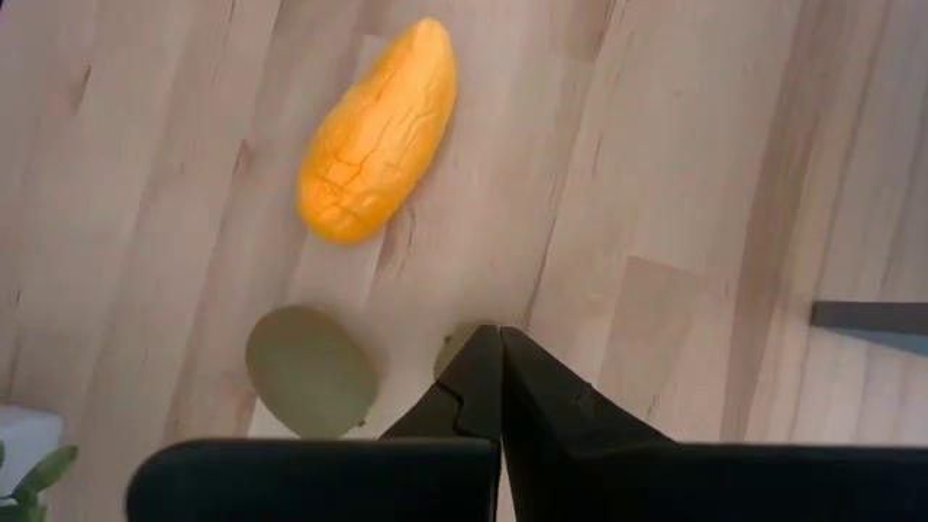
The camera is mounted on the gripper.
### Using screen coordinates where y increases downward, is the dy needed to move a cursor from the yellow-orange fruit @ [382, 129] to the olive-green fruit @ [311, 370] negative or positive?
positive

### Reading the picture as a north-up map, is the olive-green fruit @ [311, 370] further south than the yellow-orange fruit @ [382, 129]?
yes

